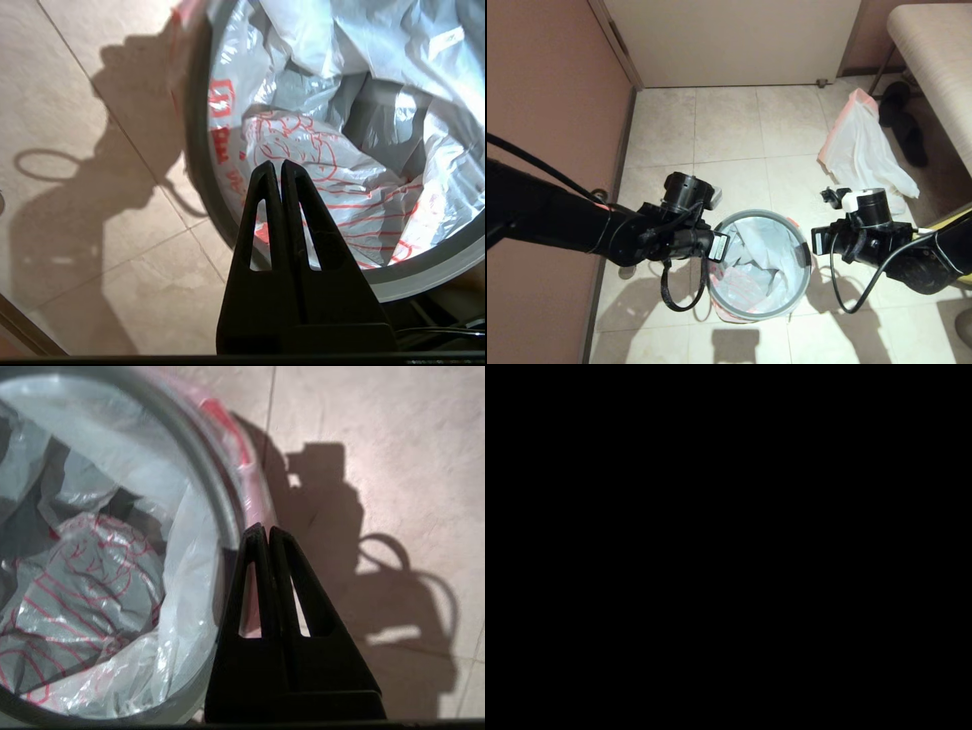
Determine whether the point at (88,132) is located at a distance greater than 90 centimetres from the camera. Yes or no?
Answer:
no
what depth is the point at (112,226) at
Roughly is fine. Don't use digits.
Answer:
fifty-one centimetres
Give me the depth of the point at (189,224). Roughly is fine. Don't use digits.
Answer:
fifty-two centimetres
Depth estimate for the point at (90,182), please. Roughly is fine. Don't use digits.
Answer:
forty-eight centimetres
How far does the point at (83,346) lie from the point of view of this shot? Roughly is fine. Don't use digits.
Answer:
fifty-eight centimetres
How far does the camera sit from the point at (130,314)? Roughly is fine. Don't use digits.
Answer:
fifty-seven centimetres
Find the distance between the point at (112,348) and the camera. Roughly is fine. Don't use digits.
Answer:
fifty-nine centimetres
